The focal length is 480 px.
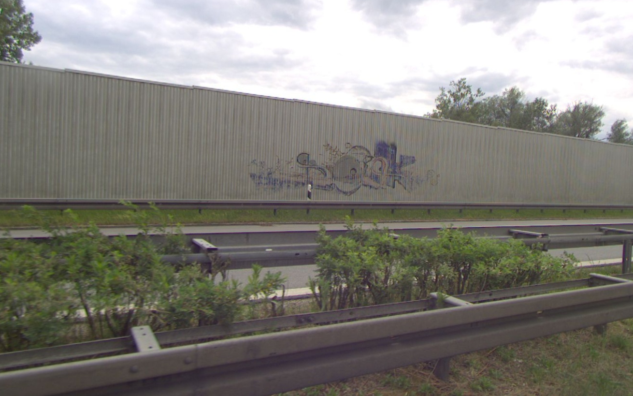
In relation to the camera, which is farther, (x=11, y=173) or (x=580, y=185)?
(x=580, y=185)

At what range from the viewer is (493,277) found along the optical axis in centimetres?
398

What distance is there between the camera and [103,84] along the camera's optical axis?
15.3 metres

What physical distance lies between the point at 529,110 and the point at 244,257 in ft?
232

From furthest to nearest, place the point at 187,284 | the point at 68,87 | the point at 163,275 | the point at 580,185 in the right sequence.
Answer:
the point at 580,185 > the point at 68,87 > the point at 163,275 > the point at 187,284

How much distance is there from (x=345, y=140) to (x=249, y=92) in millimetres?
4682

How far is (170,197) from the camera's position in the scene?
48.3 ft

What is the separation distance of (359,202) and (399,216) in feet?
5.86

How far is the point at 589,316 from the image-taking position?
3.66 m

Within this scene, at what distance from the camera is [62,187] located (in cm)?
1493

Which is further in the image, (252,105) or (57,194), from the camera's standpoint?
(252,105)

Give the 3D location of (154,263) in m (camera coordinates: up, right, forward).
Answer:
(-0.41, -1.06, 3.13)

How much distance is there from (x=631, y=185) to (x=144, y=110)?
3219 cm

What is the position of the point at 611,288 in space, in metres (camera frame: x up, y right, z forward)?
(-0.70, 2.39, 3.84)

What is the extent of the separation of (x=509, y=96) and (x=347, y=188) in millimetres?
63309

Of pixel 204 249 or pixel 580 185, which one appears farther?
pixel 580 185

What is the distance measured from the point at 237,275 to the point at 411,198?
19.8m

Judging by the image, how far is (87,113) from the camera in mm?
15154

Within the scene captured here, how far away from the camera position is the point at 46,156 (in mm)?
14630

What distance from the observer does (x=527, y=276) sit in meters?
4.31

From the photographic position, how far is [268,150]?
18375mm

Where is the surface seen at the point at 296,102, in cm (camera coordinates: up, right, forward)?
(364, -79, 1891)

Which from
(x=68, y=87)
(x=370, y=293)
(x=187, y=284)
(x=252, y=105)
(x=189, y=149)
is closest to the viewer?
(x=187, y=284)
